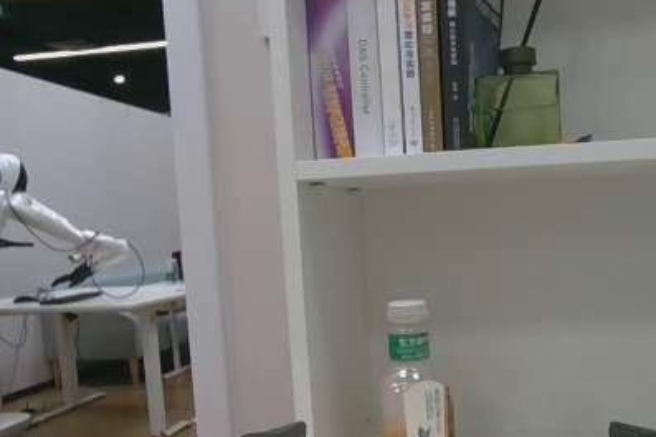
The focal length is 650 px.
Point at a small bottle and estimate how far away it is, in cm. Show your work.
Position in the image: (417, 429)
Opposite edges: (382, 396), (446, 394)
Span in pixels = √((446 - 382)² + (396 - 394)²) = 64 px
Actual span ≈ 6.4 cm
Depth = focal length × actual span / span in pixels = 650 × 6.4 / 64 = 65.0 cm
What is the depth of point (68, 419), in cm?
367.4
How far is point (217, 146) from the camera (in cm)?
89.3
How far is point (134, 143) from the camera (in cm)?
527.7
